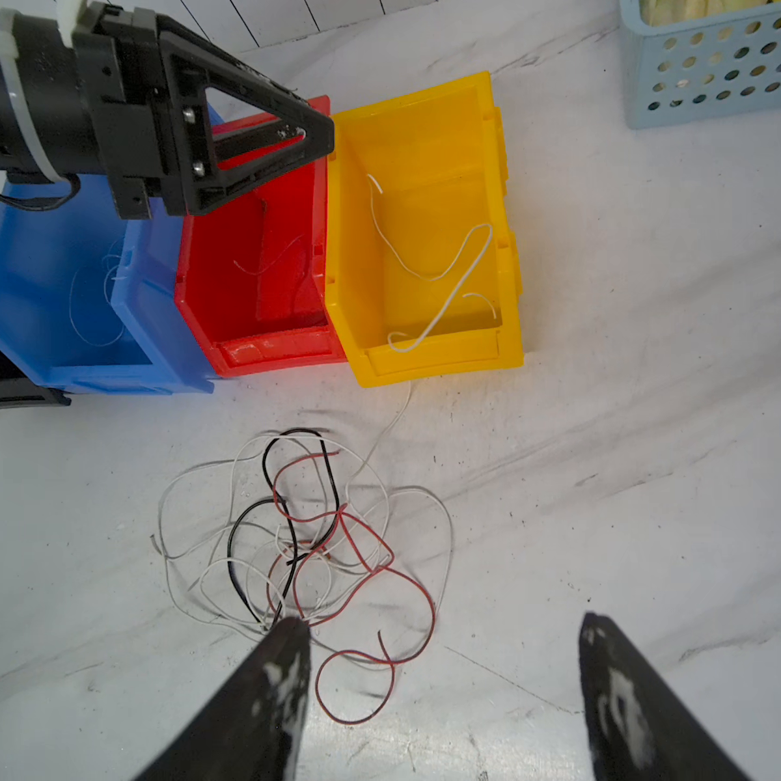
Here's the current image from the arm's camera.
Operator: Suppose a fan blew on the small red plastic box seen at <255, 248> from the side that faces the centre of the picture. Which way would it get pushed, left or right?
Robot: left
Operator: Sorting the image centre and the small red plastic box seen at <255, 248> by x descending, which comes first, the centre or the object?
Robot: the centre
